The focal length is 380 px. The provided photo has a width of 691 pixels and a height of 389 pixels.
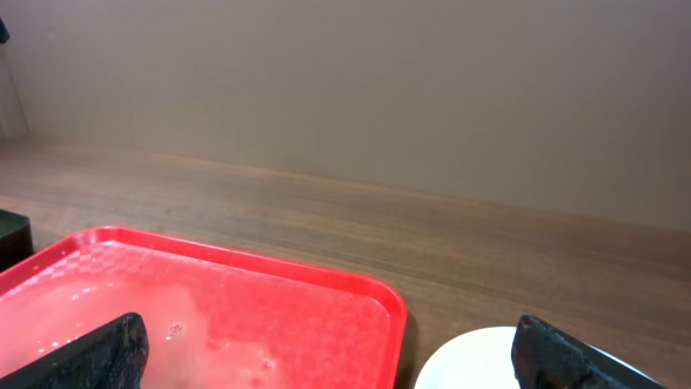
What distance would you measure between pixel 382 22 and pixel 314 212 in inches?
11.45

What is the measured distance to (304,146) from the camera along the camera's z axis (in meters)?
0.665

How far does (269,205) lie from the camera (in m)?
0.569

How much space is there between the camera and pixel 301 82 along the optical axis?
0.622 meters

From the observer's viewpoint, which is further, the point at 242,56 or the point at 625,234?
the point at 242,56

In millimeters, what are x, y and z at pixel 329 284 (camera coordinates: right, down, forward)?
(-17, 94, 395)

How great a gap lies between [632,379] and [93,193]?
692 mm

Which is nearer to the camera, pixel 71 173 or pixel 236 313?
pixel 236 313

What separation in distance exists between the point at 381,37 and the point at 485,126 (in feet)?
0.661

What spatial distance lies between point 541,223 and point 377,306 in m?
0.303

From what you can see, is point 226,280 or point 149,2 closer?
point 226,280

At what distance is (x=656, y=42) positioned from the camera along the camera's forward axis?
470mm

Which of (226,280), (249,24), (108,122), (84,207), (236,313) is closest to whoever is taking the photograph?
(236,313)

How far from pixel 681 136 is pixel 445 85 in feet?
0.988

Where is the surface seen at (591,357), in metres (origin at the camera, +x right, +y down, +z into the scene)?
(0.045, 0.030, 0.072)

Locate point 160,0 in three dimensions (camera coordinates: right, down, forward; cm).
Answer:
(-31.9, -33.4, 63.8)

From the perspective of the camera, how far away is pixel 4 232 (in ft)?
1.479

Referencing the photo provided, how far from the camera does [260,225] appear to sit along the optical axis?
51.6 cm

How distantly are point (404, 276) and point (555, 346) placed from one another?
349mm

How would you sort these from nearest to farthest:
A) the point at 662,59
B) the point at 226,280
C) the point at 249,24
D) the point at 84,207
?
the point at 226,280, the point at 662,59, the point at 84,207, the point at 249,24

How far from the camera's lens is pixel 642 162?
52.4 cm

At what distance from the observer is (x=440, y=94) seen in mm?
567

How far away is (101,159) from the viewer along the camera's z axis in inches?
28.59
